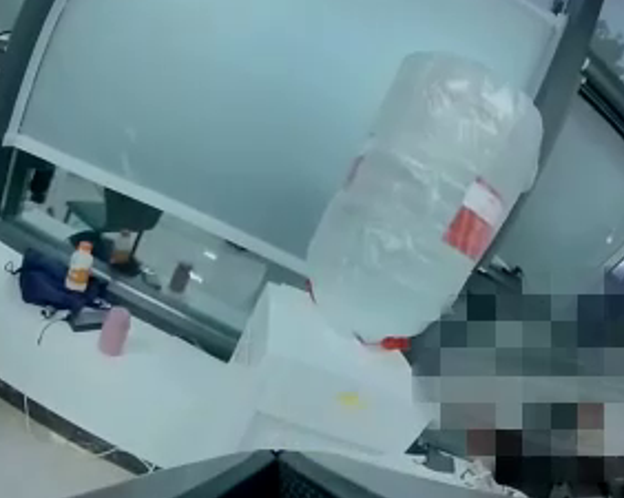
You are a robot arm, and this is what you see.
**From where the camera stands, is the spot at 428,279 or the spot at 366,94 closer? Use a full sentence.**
Comparing how far the spot at 428,279 and the spot at 366,94 are from the camera, the nearer is the spot at 428,279.

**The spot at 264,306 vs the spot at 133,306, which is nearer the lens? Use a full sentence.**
Of the spot at 264,306 and the spot at 133,306, nearest the camera position is the spot at 264,306.

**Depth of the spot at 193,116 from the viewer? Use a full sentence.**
In this image, the depth of the spot at 193,116 is roughly 101.0 centimetres.

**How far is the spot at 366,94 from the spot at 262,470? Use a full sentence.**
The segment joining the spot at 366,94 and the spot at 262,470 has a length of 110.0 centimetres.

